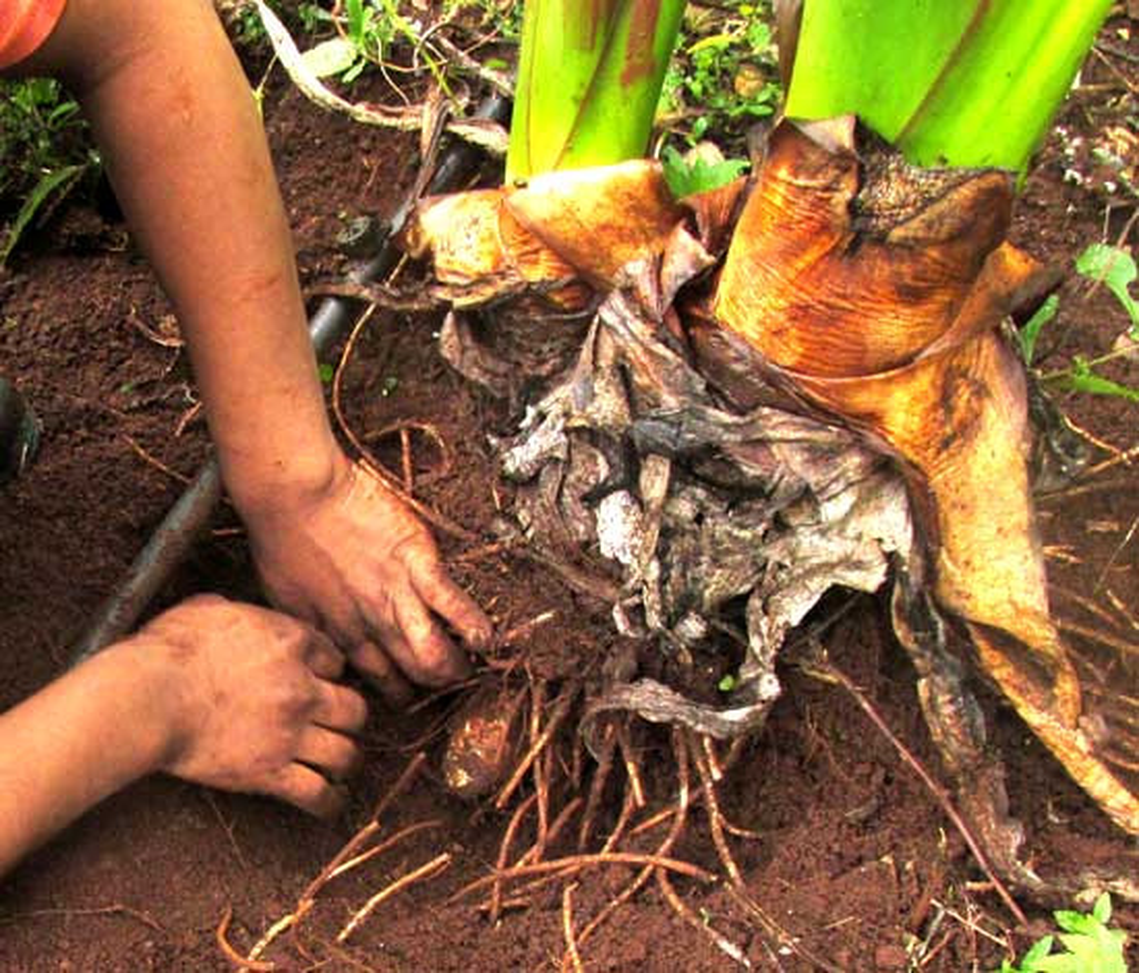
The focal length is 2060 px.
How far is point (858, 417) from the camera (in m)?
1.28
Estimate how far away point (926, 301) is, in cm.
121.4
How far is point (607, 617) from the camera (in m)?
1.42
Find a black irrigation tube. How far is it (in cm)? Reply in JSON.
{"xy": [208, 475], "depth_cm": 151.8}
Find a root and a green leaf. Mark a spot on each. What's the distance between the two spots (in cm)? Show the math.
Root: at (920, 771), depth ~ 137.1 cm
Green leaf: at (698, 172), depth ~ 144.5 cm
Difference across the image ~ 43.4 cm
Depth difference = 144.5 - 137.1 = 7.4 cm
Total distance = sqrt(difference across the image**2 + depth difference**2) = sqrt(43.4**2 + 7.4**2) = 44.0 cm
